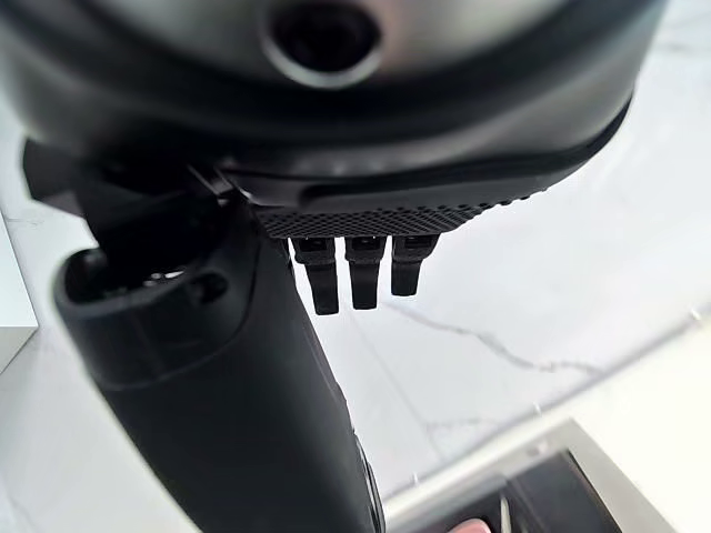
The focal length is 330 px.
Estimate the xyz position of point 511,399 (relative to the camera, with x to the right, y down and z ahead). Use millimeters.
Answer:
(235, 181, 503)

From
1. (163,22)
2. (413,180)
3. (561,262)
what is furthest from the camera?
(561,262)

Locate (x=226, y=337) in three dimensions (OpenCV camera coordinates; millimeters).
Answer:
(-21, 10, 55)

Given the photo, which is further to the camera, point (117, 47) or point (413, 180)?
point (413, 180)

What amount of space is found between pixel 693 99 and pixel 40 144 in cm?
63.2

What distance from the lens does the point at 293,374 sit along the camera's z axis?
0.215ft

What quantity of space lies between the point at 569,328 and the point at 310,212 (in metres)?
0.512

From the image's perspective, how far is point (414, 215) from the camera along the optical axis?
82mm

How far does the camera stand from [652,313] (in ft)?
1.428

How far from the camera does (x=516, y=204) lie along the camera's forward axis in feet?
1.623

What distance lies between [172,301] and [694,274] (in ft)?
1.916

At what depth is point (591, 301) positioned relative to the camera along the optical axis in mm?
461

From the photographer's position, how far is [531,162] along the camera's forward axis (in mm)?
62

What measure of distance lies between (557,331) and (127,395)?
0.539 meters

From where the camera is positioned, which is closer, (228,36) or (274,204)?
(228,36)

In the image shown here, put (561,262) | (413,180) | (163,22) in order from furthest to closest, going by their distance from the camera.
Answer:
1. (561,262)
2. (413,180)
3. (163,22)

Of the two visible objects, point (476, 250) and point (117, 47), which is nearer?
point (117, 47)

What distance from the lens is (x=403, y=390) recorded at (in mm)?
568

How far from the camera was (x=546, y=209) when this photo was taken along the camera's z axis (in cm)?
48.0

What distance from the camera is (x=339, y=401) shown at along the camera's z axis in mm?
86

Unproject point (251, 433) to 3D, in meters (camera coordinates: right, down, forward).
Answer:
(-0.019, 0.028, 0.061)

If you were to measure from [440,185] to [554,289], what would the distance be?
493mm

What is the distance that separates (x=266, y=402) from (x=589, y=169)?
0.550 metres
